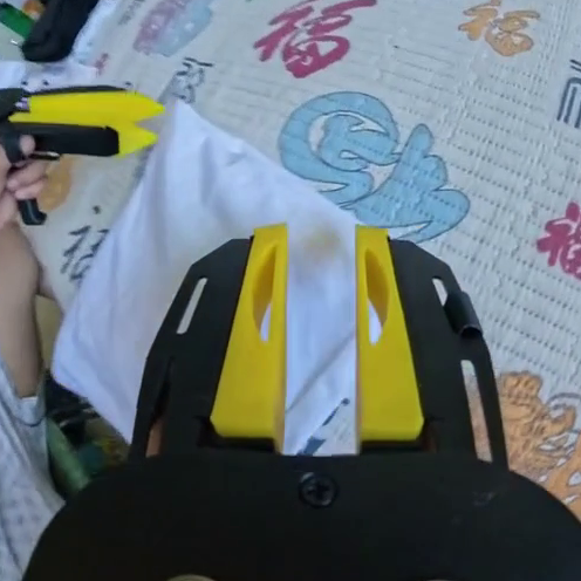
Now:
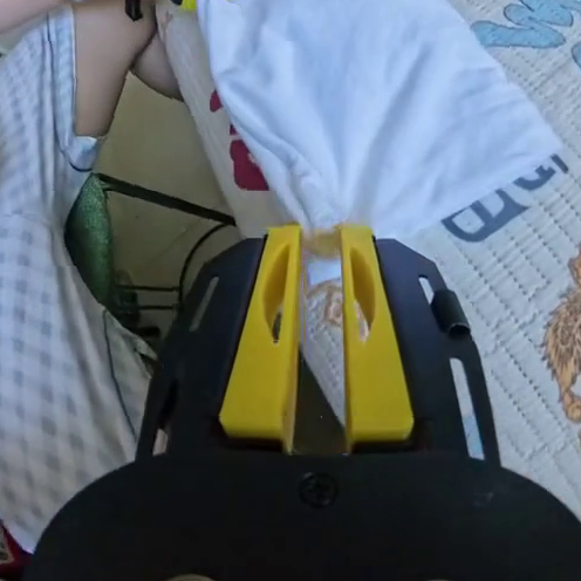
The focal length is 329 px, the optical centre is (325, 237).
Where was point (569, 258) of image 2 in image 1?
hidden
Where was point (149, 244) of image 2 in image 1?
hidden
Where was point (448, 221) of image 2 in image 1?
hidden
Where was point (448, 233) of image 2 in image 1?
hidden
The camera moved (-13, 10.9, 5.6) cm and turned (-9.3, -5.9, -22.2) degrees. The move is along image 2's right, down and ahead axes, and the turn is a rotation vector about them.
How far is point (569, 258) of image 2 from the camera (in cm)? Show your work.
Same point in image 1: hidden, so can't triangulate
Depth ≈ 14.1 cm
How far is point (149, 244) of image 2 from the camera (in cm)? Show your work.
Same point in image 1: hidden, so can't triangulate
Depth ≈ 85.8 cm
